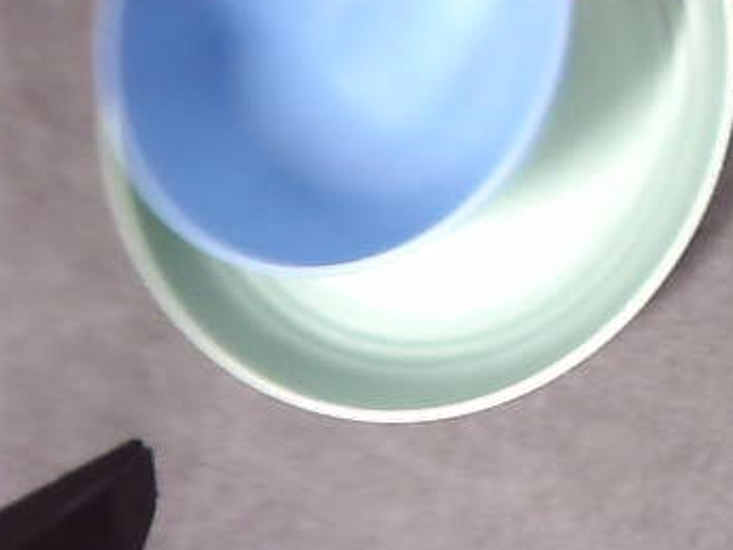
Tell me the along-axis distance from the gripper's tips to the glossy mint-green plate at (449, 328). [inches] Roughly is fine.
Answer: 6
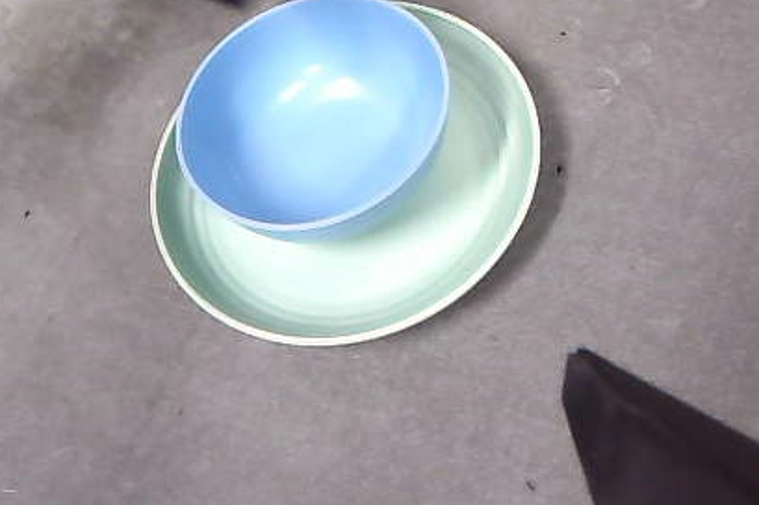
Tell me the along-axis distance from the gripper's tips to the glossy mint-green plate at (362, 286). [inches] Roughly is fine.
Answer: 10
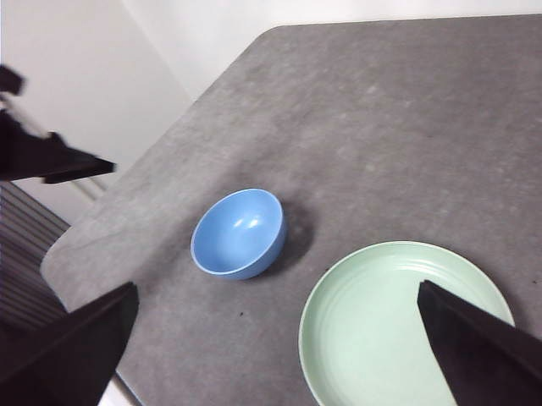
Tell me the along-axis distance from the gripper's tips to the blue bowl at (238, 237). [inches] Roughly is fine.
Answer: 15
